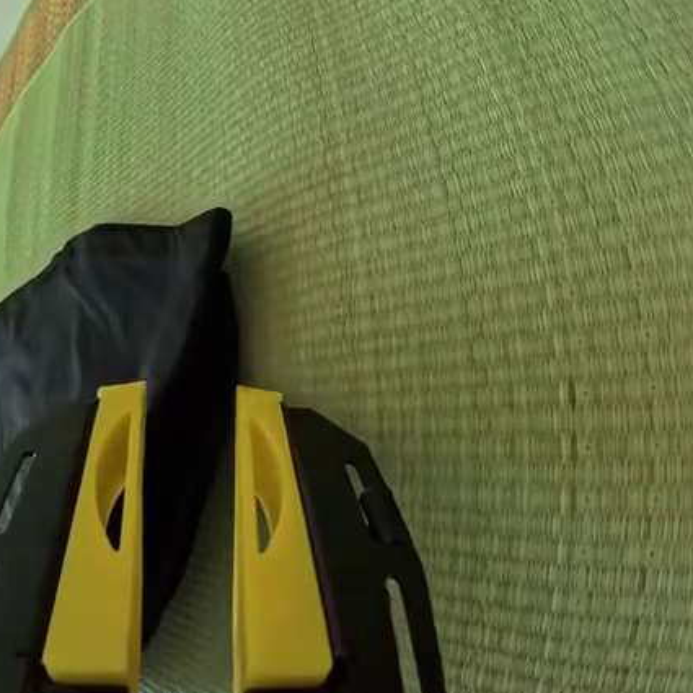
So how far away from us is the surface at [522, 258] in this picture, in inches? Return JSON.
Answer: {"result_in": 6.6}
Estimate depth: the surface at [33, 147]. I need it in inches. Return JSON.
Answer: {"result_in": 18.6}
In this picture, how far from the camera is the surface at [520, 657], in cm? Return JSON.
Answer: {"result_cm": 14.0}
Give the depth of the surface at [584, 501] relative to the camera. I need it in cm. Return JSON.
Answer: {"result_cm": 14.4}
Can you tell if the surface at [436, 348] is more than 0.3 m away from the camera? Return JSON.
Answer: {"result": false}
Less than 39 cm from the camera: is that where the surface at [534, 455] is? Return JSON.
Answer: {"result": true}
